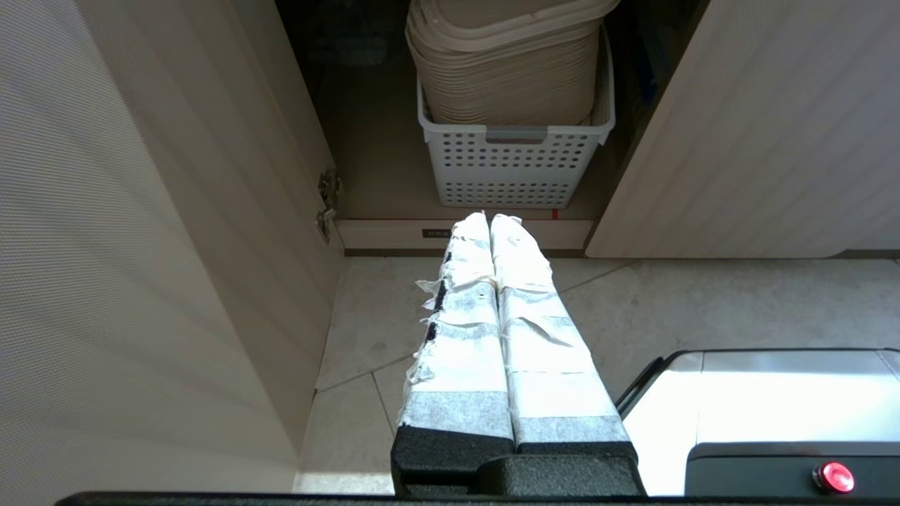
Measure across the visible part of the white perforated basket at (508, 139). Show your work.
Actual size ≈ 24.7 cm
Endpoints: (430, 155), (615, 119)
Size in the image = sqrt((615 - 430)^2 + (155 - 119)^2) = 188 px
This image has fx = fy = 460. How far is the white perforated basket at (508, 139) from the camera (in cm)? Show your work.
Distance from the camera = focal length * actual size / size in the image = 460 * 24.7 / 188 = 60.4 cm
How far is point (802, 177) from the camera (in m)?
0.551
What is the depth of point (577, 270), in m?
0.788
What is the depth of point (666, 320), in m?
0.740
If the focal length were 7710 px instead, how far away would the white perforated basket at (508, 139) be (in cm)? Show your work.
Distance from the camera = focal length * actual size / size in the image = 7710 * 24.7 / 188 = 1013.0 cm
